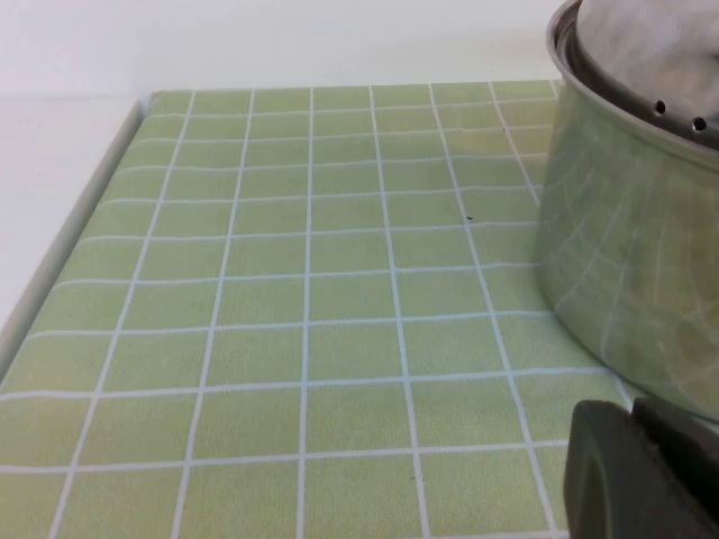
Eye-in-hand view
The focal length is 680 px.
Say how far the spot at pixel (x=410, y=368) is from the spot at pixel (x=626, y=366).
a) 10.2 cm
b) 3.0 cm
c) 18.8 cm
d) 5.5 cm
a) 10.2 cm
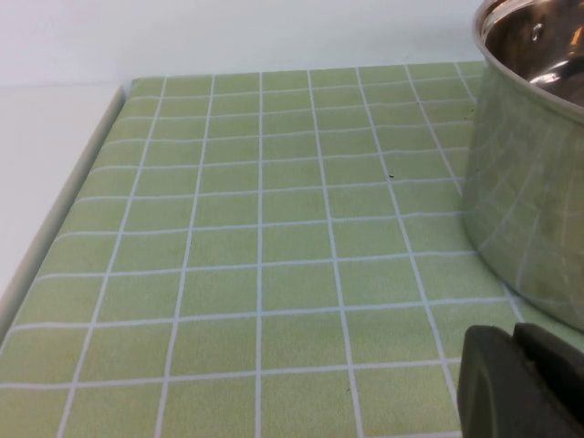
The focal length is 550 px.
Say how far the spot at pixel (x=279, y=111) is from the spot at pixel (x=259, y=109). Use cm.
2.0 cm
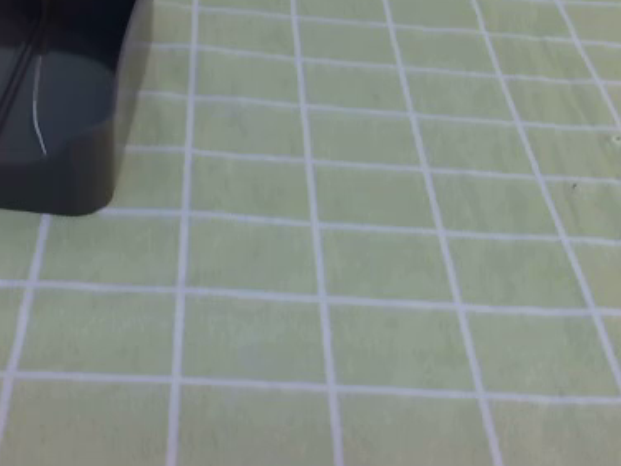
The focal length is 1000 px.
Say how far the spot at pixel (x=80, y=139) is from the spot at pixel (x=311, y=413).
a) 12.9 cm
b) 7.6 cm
a) 12.9 cm
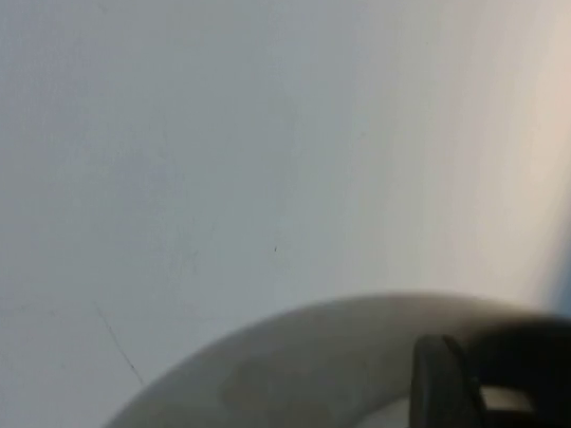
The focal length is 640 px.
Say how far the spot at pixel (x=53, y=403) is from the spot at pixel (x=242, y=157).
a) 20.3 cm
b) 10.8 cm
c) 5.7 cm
a) 20.3 cm
